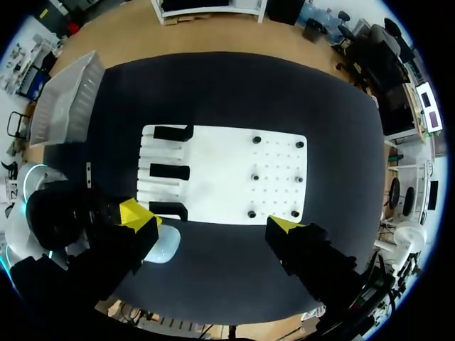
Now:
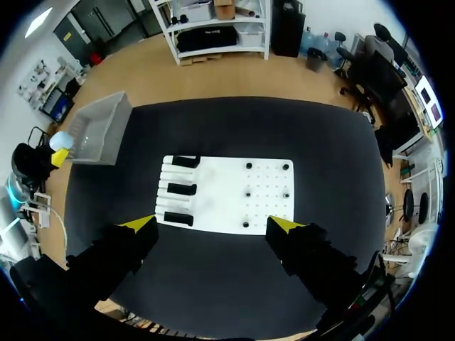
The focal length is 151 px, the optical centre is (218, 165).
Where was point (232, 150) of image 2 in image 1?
[234, 118]
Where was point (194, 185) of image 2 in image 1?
[186, 167]
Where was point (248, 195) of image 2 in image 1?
[255, 177]
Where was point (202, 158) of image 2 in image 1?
[195, 127]
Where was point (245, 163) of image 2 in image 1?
[252, 136]
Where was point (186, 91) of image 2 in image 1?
[169, 51]
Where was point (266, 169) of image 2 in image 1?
[277, 145]
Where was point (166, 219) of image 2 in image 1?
[151, 209]
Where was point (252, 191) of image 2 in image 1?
[259, 172]
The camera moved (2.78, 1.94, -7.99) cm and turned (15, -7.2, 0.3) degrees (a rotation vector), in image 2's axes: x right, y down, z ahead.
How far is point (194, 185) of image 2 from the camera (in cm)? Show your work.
In image 1: (186, 167)
Lens distortion: small
With the camera's turn undone = (186, 167) rotated by (-15, 7.2, -0.3) degrees = (205, 207)
Shift in y = 207 - 185 = 22 px
Pixels from centre = 207 - 165 = 42 px
Depth = (focal length * move down - pixels from centre * move ahead) / shift = (151 * 1.94 - 42 * (-7.99)) / 22 = (292.94 - (-335.58)) / 22 = 628.52 / 22 = 28.6 cm
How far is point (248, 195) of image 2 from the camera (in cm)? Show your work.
In image 1: (255, 177)
Lens distortion: small
With the camera's turn undone = (255, 177) rotated by (-15, 7.2, -0.3) degrees = (279, 220)
Shift in x = 279 - 248 = 31 px
Pixels from centre = 279 - 218 = 61 px
Depth = (focal length * move right - pixels from centre * move ahead) / shift = (151 * 2.78 - 61 * (-7.99)) / 31 = (419.78 - (-487.39)) / 31 = 907.17 / 31 = 29.3 cm
